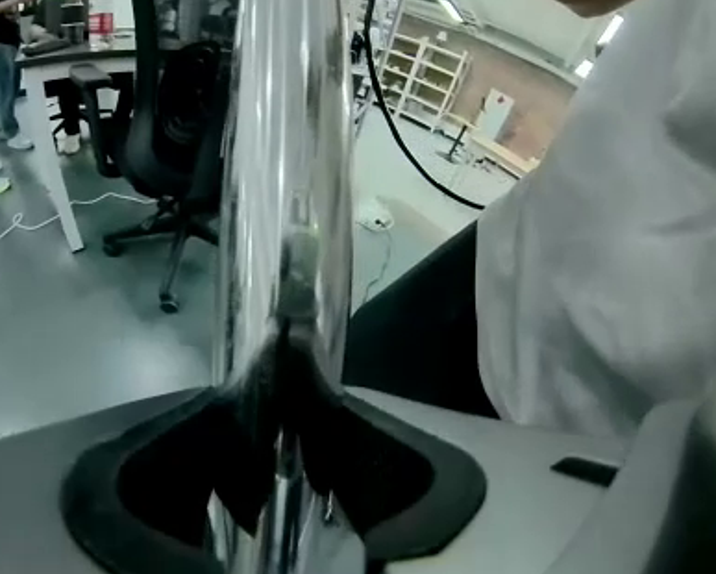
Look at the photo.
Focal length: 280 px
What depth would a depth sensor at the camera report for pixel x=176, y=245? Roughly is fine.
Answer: 886 millimeters.
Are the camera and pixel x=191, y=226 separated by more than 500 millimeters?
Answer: Yes.
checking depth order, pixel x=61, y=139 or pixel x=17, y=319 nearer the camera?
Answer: Pixel x=17, y=319.
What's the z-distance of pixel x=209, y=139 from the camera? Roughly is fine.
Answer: 540 millimeters.
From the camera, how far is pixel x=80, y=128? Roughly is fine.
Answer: 1146 millimeters.
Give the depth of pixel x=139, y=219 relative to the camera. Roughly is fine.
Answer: 1005 millimeters.
